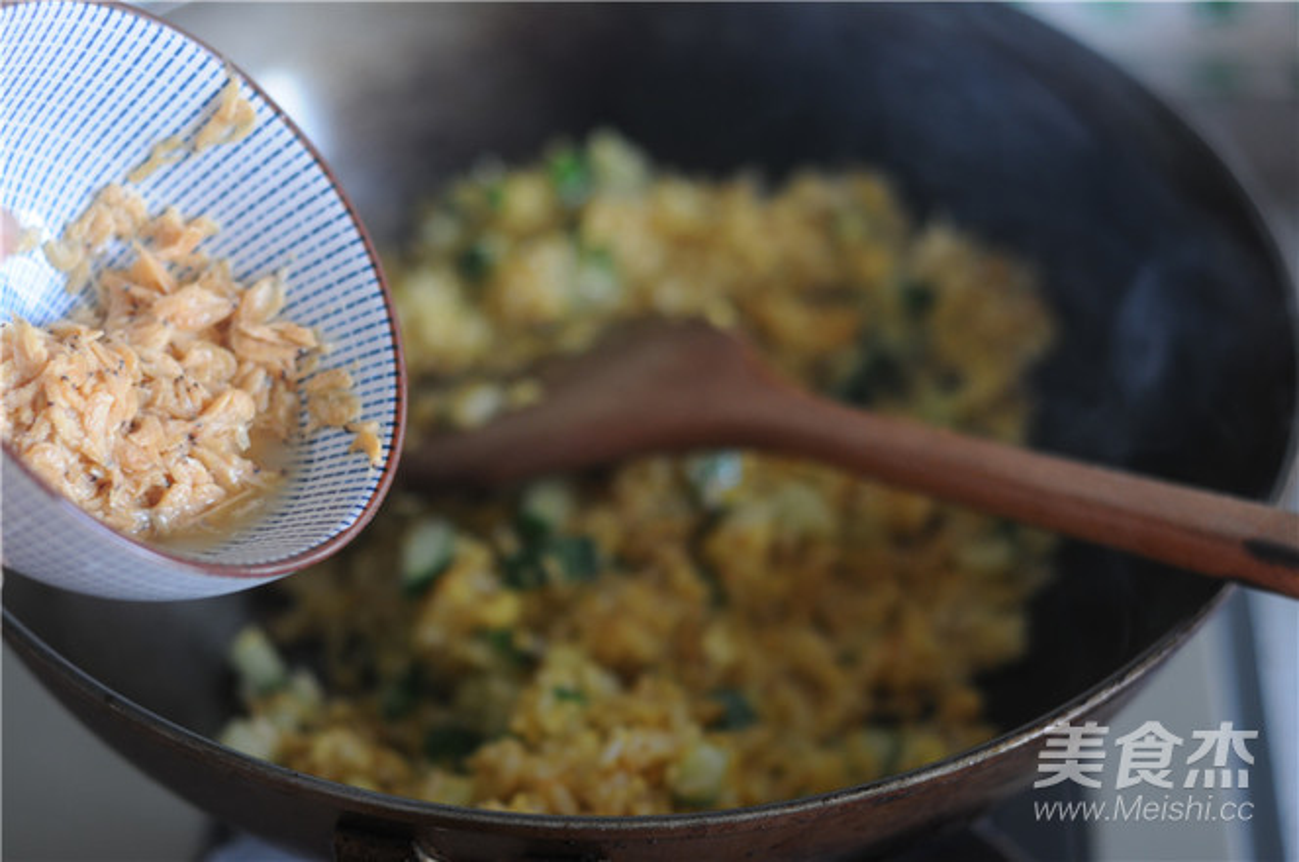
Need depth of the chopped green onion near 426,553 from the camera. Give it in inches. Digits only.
14
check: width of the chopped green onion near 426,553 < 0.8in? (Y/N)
Y
